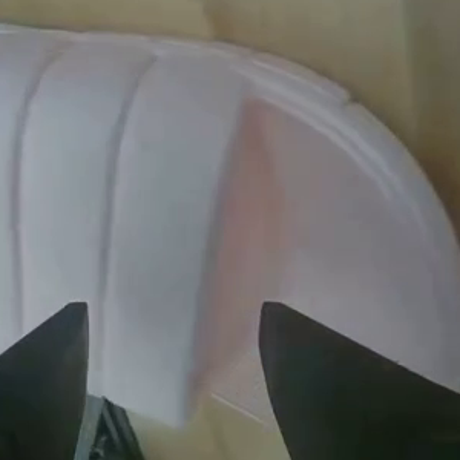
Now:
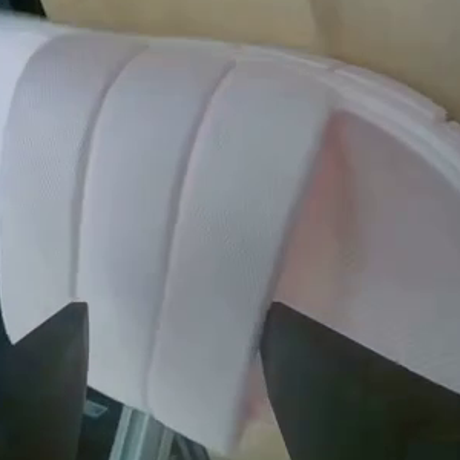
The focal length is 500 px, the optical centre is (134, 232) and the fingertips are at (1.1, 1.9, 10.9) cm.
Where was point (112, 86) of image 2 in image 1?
[38, 87]
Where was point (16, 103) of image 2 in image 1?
out of view
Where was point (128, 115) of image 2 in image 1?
[56, 117]
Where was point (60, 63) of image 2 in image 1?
out of view
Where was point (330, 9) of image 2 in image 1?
[217, 3]
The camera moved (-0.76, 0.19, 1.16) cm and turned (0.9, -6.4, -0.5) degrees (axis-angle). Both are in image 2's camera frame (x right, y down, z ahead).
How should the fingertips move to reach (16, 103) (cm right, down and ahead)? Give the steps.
Same point in image 1: out of view, so can't triangulate
Estimated depth ≈ 12.4 cm
Right of the camera = (x − centre x) × depth ÷ focal length = (16 − 134) × 12.4 ÷ 500 = -2.9 cm
Down from the camera = (y − centre y) × depth ÷ focal length = (103 − 232) × 12.4 ÷ 500 = -3.2 cm
Offset = (right, down, depth) − fingertips = (-2.9, -3.2, 12.4) − (1.1, 1.9, 10.9) = (-4.0, -5.1, 1.5) cm
Between the fingers? no
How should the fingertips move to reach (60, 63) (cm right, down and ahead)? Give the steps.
Same point in image 1: out of view, so can't triangulate
Estimated depth ≈ 12.0 cm
Right of the camera = (x − centre x) × depth ÷ focal length = (60 − 134) × 12.0 ÷ 500 = -1.8 cm
Down from the camera = (y − centre y) × depth ÷ focal length = (63 − 232) × 12.0 ÷ 500 = -4.1 cm
Offset = (right, down, depth) − fingertips = (-1.8, -4.1, 12.0) − (1.1, 1.9, 10.9) = (-2.9, -6.0, 1.1) cm
Between the fingers? no
